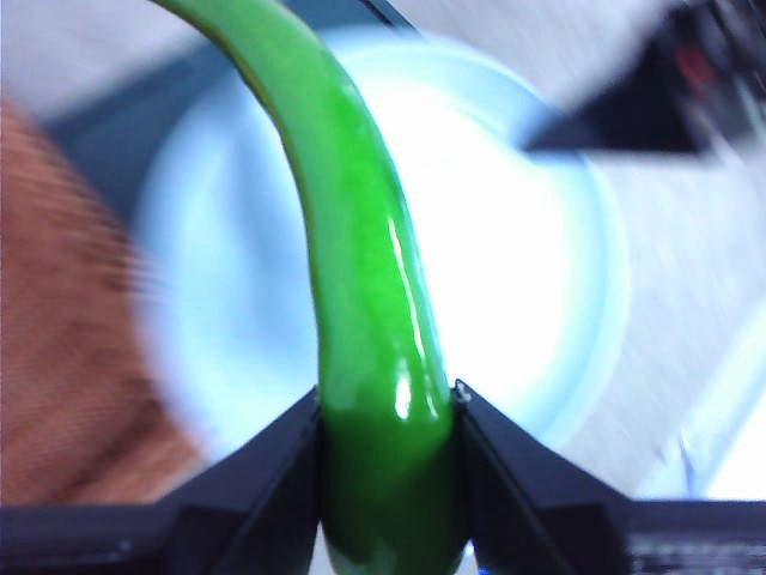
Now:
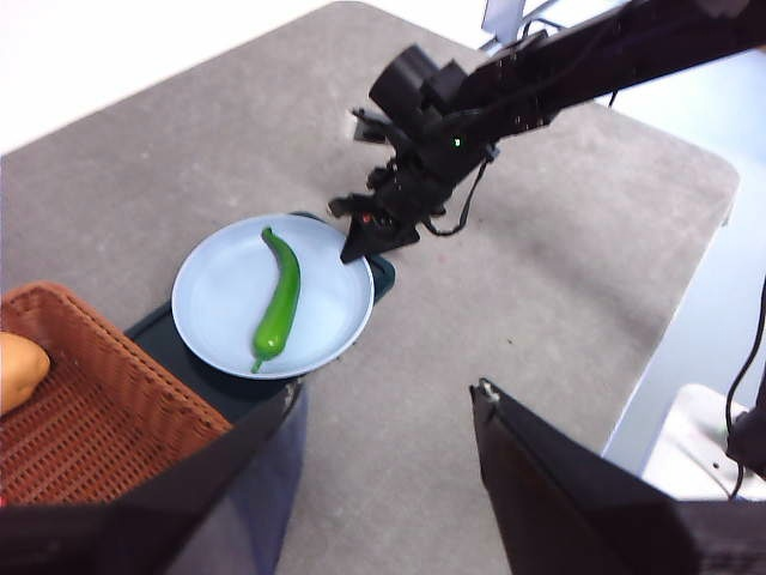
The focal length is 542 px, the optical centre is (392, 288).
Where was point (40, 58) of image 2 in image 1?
out of view
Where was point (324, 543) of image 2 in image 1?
hidden
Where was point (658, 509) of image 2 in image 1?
on the gripper
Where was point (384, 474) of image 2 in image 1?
hidden
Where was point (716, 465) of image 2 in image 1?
out of view
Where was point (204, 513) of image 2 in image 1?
on the gripper
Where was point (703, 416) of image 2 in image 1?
out of view
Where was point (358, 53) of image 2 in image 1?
out of view
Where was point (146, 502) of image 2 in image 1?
on the gripper
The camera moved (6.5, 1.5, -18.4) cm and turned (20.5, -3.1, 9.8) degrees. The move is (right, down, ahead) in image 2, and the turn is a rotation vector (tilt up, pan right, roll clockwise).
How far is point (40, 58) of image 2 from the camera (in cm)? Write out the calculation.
Match in image 1: out of view, so can't triangulate
Estimated depth ~ 66.3 cm
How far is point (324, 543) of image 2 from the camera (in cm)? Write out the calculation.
Match in image 1: hidden, so can't triangulate
Estimated depth ~ 43.8 cm
